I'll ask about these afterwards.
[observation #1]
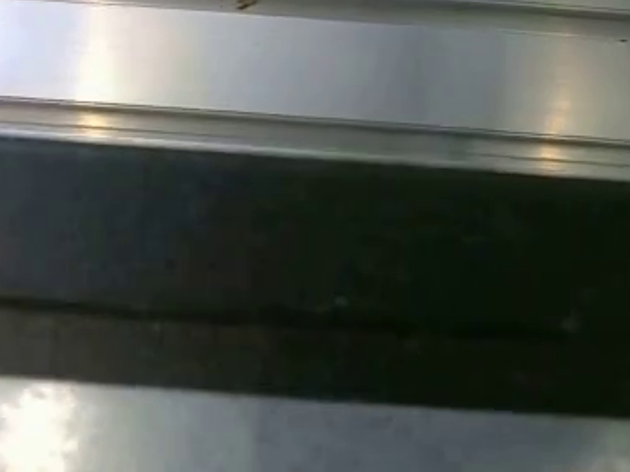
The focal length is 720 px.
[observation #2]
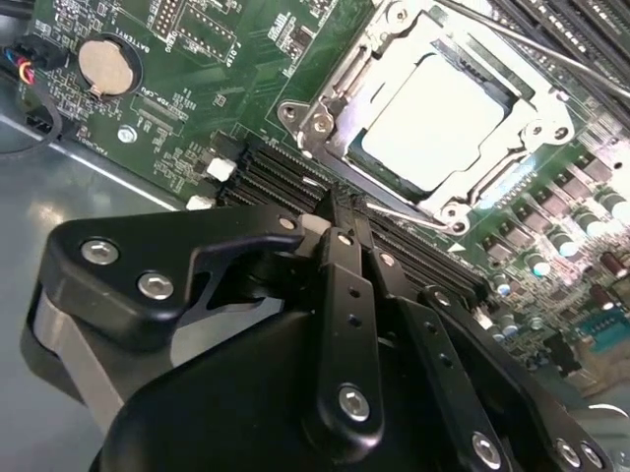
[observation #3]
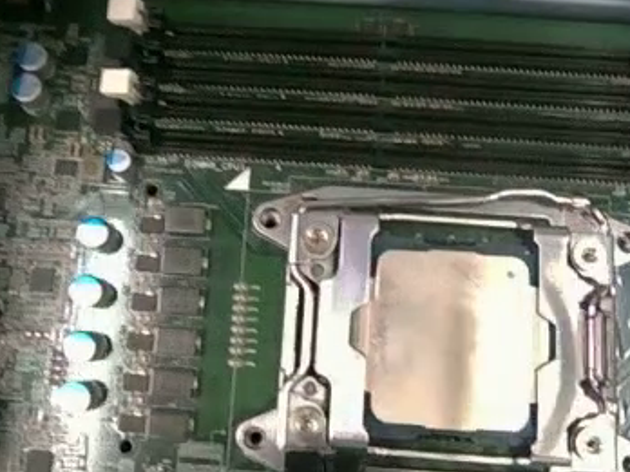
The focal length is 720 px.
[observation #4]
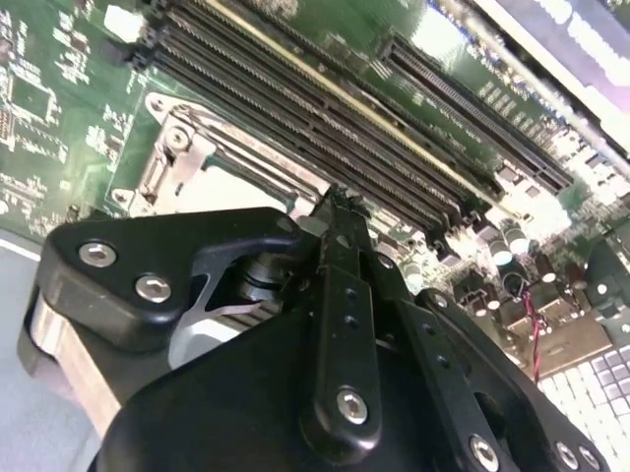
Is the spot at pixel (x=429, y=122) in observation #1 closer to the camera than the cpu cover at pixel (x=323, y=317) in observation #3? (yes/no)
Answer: no
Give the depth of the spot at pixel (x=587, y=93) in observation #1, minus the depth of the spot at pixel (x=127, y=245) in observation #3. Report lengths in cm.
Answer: 3.1 centimetres
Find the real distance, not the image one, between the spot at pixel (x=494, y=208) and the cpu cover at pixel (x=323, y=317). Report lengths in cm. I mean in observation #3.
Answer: 5.3 centimetres
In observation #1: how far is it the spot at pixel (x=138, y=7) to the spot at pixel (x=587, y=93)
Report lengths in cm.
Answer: 13.7 centimetres
